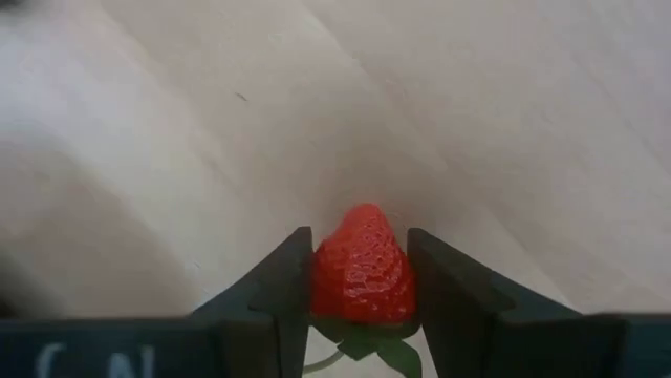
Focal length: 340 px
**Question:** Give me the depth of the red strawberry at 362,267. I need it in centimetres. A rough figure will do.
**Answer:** 9 centimetres

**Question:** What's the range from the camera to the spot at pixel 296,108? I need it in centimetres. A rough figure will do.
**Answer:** 11 centimetres

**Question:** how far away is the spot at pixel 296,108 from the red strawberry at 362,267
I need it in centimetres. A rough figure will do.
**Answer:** 5 centimetres

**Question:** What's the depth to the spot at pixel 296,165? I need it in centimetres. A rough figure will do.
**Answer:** 11 centimetres

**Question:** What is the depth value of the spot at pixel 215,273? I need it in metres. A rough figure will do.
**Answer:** 0.13 metres

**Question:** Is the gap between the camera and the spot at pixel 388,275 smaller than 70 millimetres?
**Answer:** no

